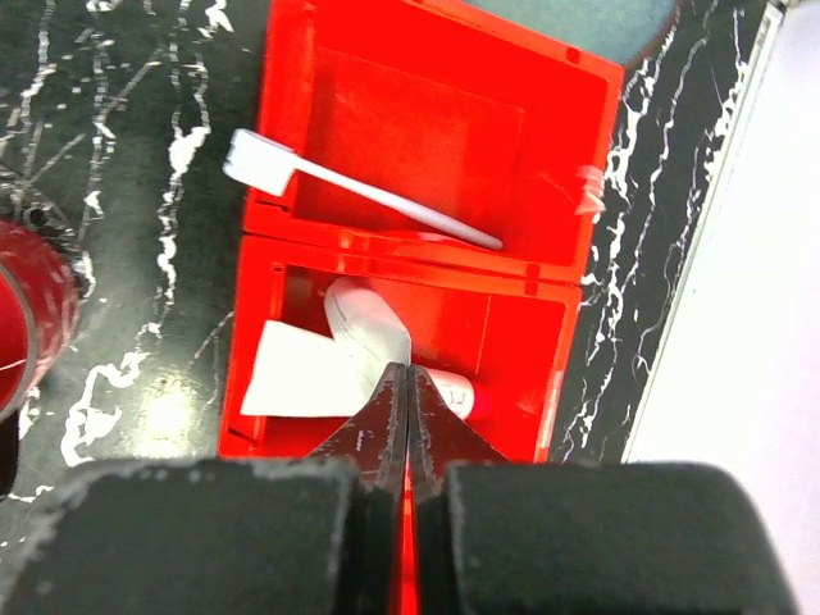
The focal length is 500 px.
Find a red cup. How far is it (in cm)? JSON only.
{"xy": [39, 287], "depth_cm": 19.2}
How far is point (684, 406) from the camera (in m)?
0.466
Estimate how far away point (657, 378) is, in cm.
44.2
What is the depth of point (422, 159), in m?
0.315
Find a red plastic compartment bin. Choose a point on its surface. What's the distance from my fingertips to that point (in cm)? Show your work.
Where the fingertips would meet: pixel (409, 378), depth ≈ 14.9 cm
Red plastic compartment bin: pixel (433, 101), depth ≈ 31.1 cm
Forward = object depth - fingertip depth = 31.1 - 14.9 = 16.2 cm
Right of the fingertips ≈ 1.3 cm
Down from the fingertips ≈ -15.1 cm
Straight-line distance = √(forward² + right² + down²) = √(16.2² + 1.3² + (-15.1)²) = 22.2 cm
